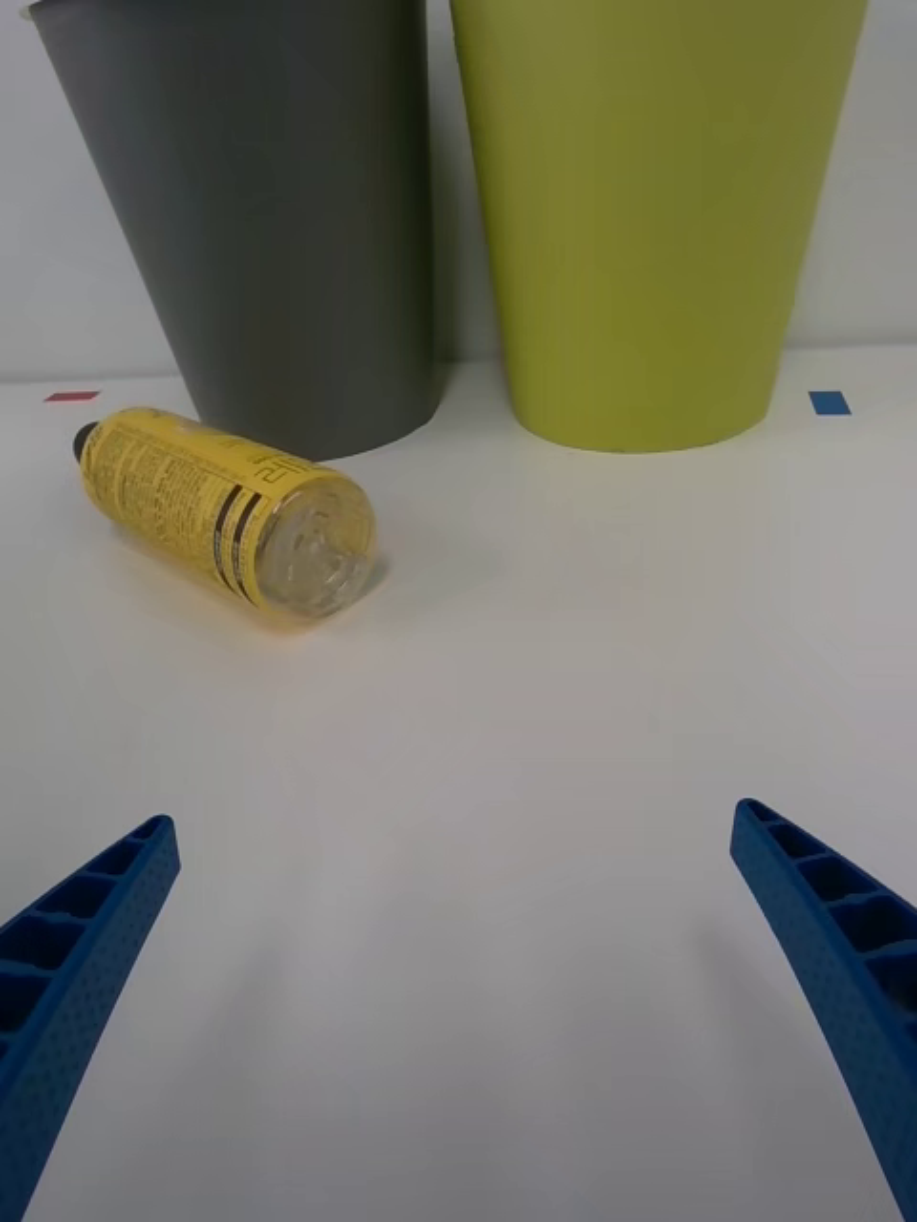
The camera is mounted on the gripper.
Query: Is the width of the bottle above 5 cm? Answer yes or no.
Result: Yes
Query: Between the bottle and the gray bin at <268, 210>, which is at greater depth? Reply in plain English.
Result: In terms of distance to the camera, between the bottle and the gray bin at <268, 210> the larger belongs to the gray bin.
